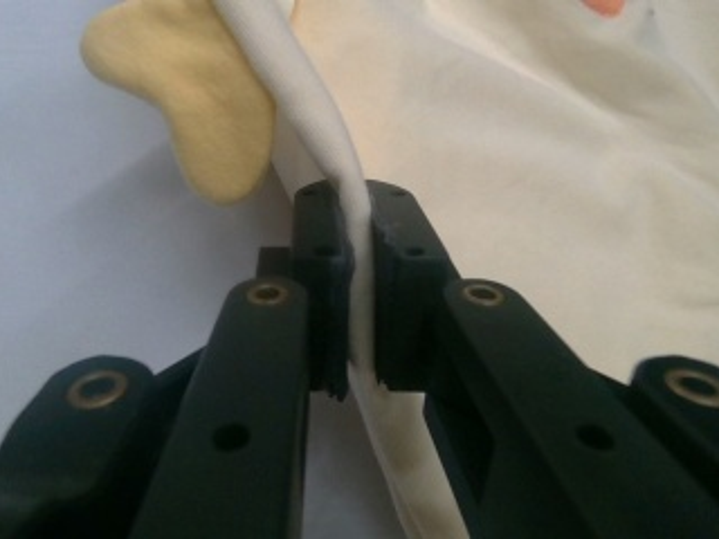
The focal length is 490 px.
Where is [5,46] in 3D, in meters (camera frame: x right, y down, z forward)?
(-0.102, -0.065, 0.130)

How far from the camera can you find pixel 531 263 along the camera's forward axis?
0.477 ft

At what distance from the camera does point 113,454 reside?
51 millimetres

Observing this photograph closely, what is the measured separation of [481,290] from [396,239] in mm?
18

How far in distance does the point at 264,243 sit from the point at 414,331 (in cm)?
5.9

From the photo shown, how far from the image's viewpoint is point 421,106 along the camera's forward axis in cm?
15.4

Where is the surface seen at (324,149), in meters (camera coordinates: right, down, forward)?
(-0.008, -0.026, 0.104)

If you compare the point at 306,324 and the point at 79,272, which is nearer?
the point at 306,324

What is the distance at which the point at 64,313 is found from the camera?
109 mm

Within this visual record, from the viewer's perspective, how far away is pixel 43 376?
10.2 centimetres

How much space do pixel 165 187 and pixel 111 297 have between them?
34 millimetres

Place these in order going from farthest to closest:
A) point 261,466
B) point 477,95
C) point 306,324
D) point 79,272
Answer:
point 477,95
point 79,272
point 306,324
point 261,466

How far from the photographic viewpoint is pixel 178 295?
12.0cm

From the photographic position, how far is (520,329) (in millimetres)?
72

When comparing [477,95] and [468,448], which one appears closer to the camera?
[468,448]

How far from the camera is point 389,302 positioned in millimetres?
86

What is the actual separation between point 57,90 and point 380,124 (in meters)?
0.10

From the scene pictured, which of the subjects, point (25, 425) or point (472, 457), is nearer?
point (25, 425)

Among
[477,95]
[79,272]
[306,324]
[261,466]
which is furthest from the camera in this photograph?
[477,95]

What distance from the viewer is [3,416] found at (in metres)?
0.10

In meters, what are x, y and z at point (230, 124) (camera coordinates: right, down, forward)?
(-0.027, -0.030, 0.100)

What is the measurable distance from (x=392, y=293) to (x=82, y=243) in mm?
83

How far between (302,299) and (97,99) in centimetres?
10.3
